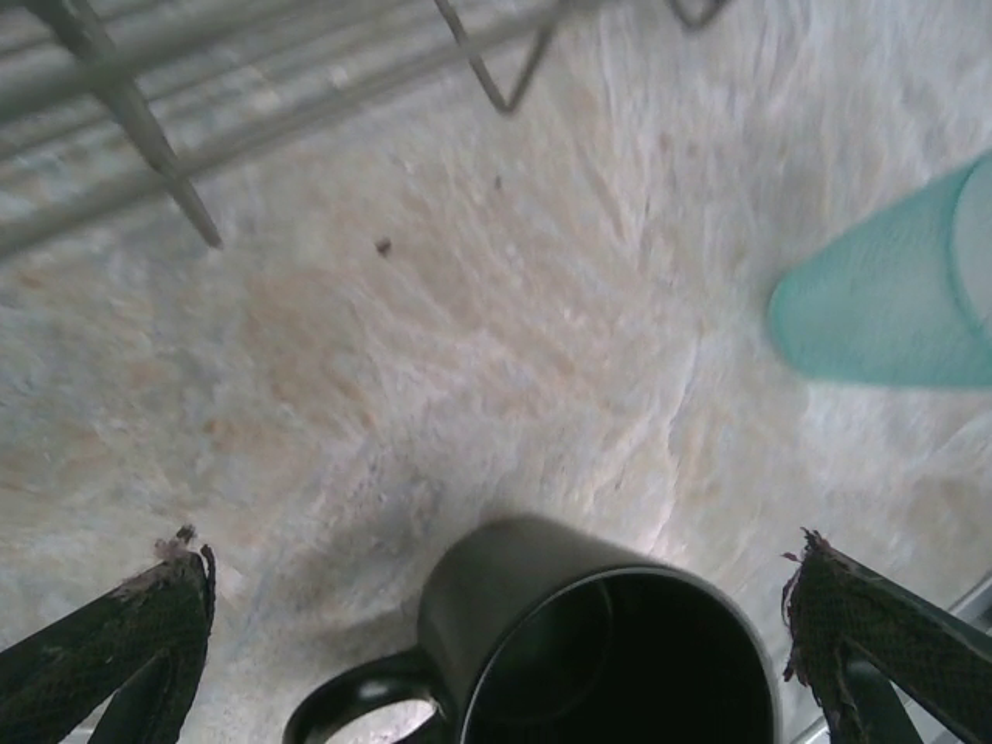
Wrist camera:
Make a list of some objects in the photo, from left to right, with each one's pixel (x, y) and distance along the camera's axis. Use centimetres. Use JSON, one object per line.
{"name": "metal wire rack", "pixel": [107, 106], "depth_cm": 21.8}
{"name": "black mug", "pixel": [532, 630], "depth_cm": 22.6}
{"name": "teal plastic cup", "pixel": [902, 296], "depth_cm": 19.3}

